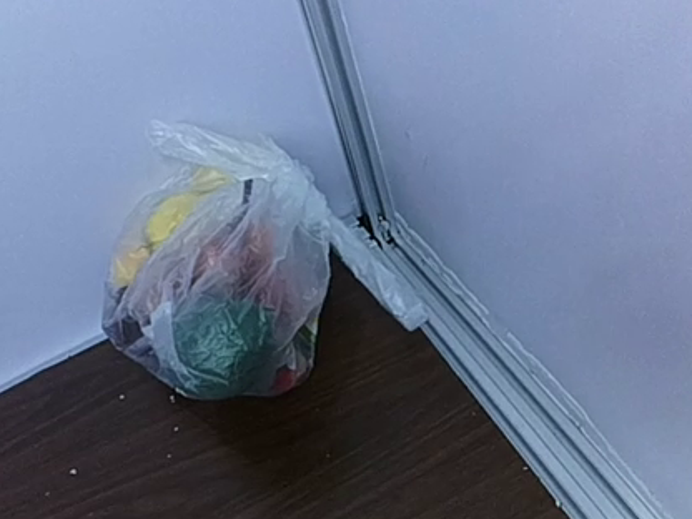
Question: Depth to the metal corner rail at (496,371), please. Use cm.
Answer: 40.6

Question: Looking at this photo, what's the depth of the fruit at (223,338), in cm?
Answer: 34.7

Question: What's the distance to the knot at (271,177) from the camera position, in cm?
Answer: 45.0

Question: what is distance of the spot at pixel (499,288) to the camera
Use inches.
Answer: 16.8

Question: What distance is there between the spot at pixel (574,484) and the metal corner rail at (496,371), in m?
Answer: 0.112

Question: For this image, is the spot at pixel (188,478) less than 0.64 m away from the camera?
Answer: yes

